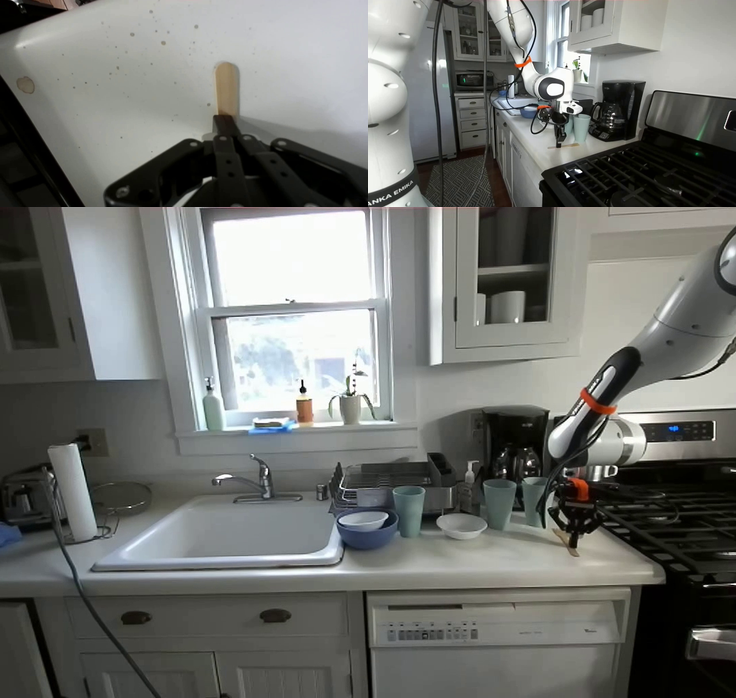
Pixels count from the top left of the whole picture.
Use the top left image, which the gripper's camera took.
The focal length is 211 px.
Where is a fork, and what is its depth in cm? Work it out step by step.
Pixel: (227, 86)
Opposite edges: (227, 62), (227, 114)
Apparent size = 114 - 62 = 52 px
Physical size ≈ 4.1 cm
Depth = focal length × physical size / apparent size = 211 × 4.1 / 52 = 16.6 cm
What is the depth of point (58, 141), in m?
0.174
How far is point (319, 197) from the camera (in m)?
0.074
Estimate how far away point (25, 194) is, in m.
0.194
